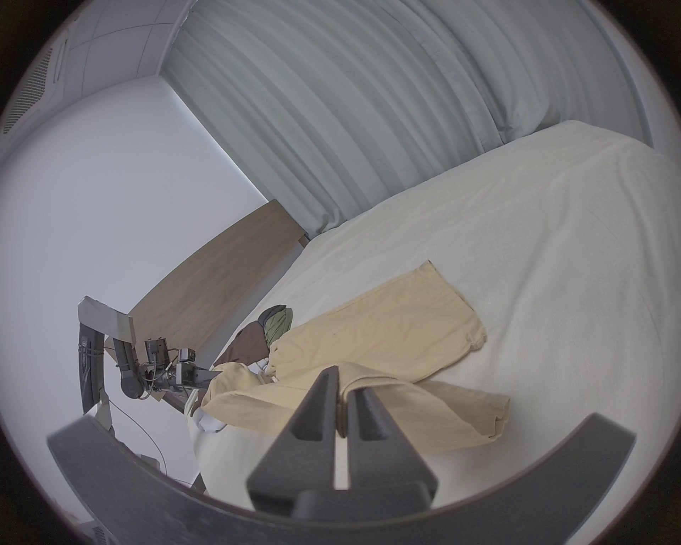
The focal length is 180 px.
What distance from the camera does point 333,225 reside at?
1391 mm

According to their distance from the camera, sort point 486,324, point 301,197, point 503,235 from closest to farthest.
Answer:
point 486,324, point 503,235, point 301,197

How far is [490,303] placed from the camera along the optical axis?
0.709 feet

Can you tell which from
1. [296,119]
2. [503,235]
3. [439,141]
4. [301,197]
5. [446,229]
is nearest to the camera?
[503,235]

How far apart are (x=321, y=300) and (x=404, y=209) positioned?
53.2 centimetres

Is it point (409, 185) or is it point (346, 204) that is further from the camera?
point (346, 204)

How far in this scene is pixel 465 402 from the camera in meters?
0.135

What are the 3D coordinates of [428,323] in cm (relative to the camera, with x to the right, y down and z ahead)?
(13.1, 7.4, 25.1)

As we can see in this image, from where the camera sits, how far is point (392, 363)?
223 mm

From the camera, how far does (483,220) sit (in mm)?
356

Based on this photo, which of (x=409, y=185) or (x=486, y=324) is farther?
(x=409, y=185)

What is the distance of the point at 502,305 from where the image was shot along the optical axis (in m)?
0.198

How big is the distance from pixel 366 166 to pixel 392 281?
0.929 metres

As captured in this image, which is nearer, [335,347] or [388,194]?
[335,347]

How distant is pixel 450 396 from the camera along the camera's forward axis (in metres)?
0.150

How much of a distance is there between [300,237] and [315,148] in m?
0.696

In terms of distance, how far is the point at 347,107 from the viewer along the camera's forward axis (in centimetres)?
81.9

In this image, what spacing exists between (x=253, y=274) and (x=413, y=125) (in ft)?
4.227

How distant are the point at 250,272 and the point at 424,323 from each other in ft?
3.655

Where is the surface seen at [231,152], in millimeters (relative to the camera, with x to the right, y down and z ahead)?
(-865, -965, 1175)

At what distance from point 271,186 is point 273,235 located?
38.7 centimetres

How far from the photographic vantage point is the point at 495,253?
0.270 meters

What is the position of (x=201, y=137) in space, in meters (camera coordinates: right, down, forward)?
(-1.155, -1.126, 1.078)
